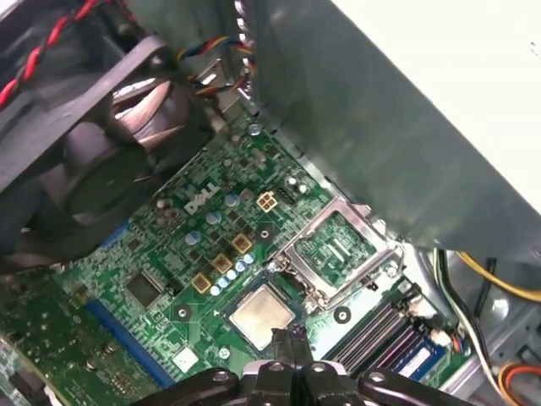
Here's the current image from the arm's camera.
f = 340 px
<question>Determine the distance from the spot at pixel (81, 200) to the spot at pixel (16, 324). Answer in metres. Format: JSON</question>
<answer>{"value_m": 0.085}</answer>
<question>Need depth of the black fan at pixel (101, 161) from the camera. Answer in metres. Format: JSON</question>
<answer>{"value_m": 0.112}</answer>
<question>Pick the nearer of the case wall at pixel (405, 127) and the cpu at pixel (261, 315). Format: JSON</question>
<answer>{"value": "case wall"}</answer>
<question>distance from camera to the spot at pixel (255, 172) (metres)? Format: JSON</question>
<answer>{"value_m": 0.226}</answer>
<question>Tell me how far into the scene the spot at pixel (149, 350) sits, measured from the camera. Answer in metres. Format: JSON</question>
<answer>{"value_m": 0.218}</answer>
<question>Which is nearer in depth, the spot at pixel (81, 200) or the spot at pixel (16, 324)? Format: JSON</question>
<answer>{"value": "spot at pixel (81, 200)"}</answer>
